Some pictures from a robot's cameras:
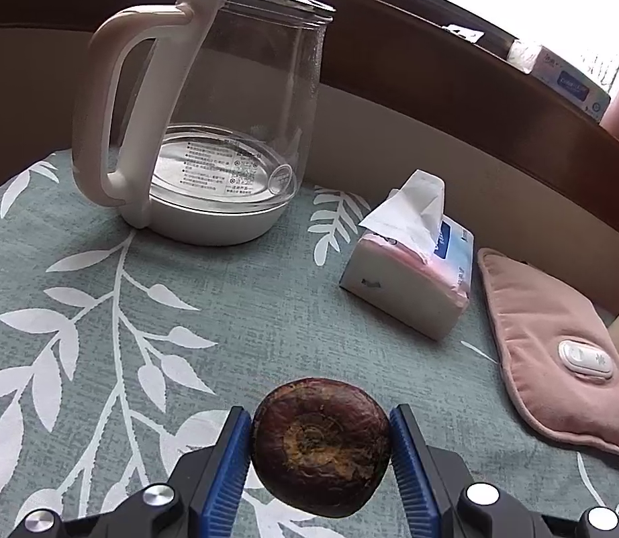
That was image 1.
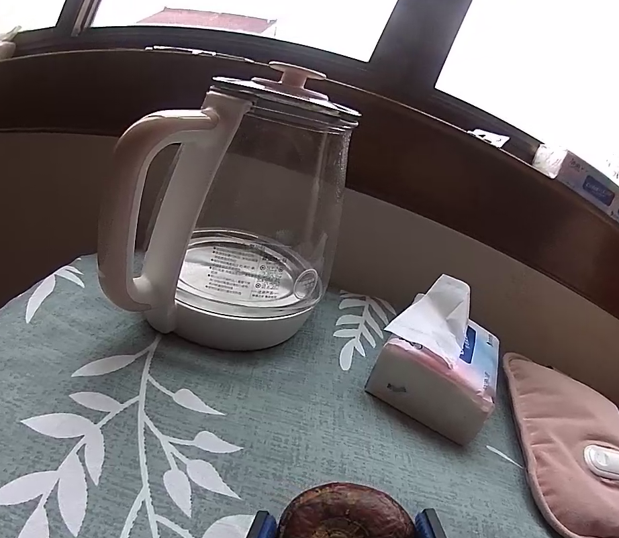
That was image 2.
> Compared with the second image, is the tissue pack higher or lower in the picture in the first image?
Higher
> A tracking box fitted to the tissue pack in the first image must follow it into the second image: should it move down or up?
Down
